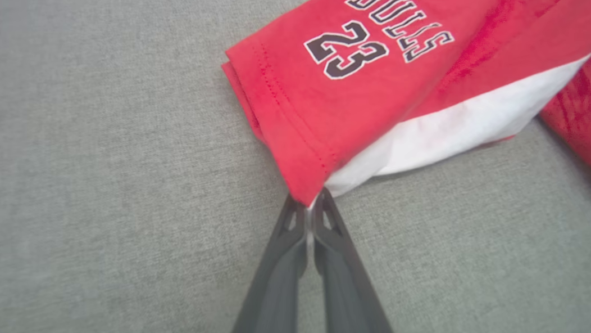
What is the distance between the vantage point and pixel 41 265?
0.107 metres

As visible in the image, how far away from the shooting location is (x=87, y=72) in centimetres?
14.7

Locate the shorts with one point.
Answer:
(404, 72)

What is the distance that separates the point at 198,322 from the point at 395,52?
145mm

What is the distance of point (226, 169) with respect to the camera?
13.2 cm

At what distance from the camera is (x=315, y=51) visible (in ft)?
0.444

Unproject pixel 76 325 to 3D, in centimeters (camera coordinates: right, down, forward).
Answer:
(-8.2, 5.9, 10.1)

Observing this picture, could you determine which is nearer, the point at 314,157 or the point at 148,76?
the point at 314,157

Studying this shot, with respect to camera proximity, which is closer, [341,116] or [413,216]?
[341,116]

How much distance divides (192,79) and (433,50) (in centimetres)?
12.4

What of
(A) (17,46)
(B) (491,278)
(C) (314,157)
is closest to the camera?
(C) (314,157)

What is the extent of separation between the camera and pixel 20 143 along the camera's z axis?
12.5cm

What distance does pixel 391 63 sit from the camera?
0.412 feet

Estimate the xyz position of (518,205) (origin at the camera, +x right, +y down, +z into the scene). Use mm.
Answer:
(130, 22, 148)

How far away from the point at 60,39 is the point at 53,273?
0.128 metres

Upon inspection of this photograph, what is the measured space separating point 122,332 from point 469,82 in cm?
18.8

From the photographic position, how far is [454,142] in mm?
133

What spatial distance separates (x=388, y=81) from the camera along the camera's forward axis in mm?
122
